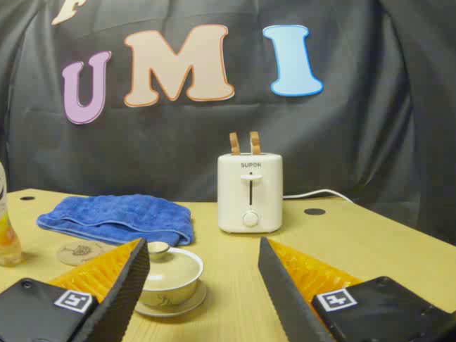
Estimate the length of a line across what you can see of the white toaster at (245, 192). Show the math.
Actual size ~ 13.8 cm
Endpoints: (217, 192), (282, 192)
Size in the image = 282 - 217 = 65 px
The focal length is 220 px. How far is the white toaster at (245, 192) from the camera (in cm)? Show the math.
Distance = focal length * actual size / size in the image = 220 * 13.8 / 65 = 46.7 cm
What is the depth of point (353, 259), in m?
0.28
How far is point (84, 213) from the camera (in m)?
0.47
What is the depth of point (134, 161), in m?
0.84
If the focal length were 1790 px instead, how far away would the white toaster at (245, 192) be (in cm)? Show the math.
Distance = focal length * actual size / size in the image = 1790 * 13.8 / 65 = 380.0 cm
